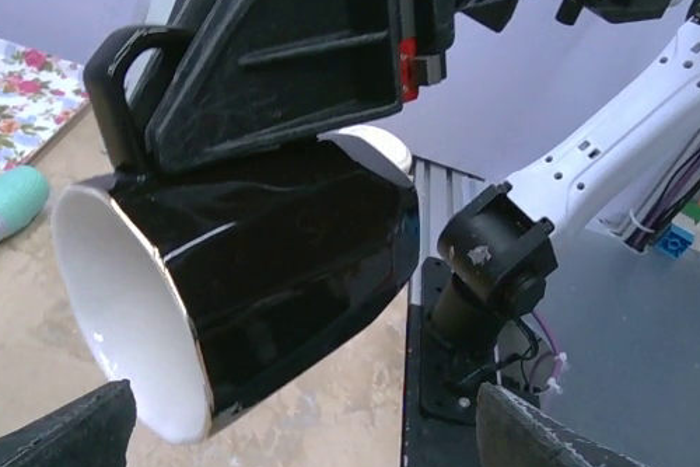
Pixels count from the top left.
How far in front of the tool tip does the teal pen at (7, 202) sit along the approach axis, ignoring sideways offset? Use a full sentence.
The fingertips would draw level with the teal pen at (7, 202) after a forward move of 30.4 centimeters.
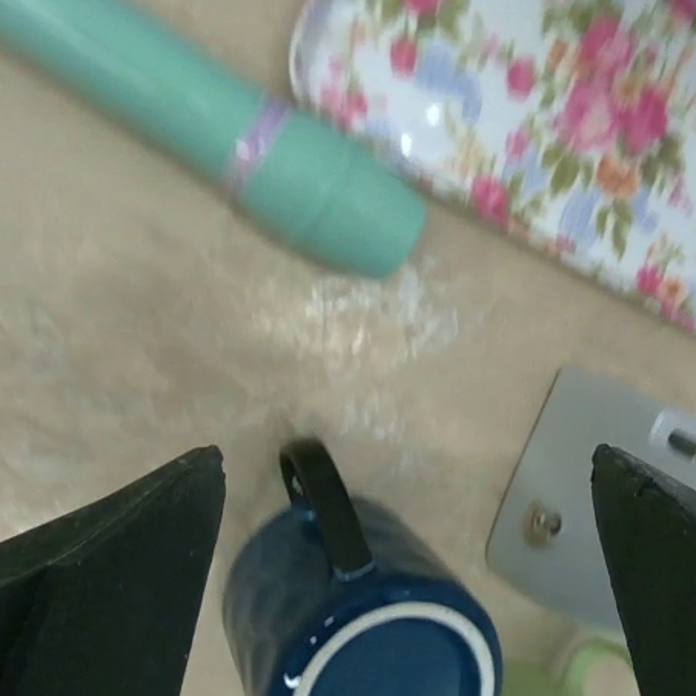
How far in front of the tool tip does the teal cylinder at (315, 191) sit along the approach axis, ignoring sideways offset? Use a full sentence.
The fingertips would draw level with the teal cylinder at (315, 191) after a forward move of 11.7 centimeters.
